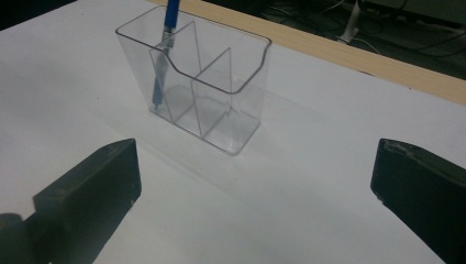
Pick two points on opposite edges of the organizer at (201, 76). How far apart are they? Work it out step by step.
True span ≈ 11.2 cm
Edges: (173, 124), (206, 20)
Apparent span = √((206 − 173)² + (124 − 20)²) = 109 px
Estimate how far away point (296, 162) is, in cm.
24.1
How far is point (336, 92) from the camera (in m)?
0.30
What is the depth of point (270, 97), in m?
0.30
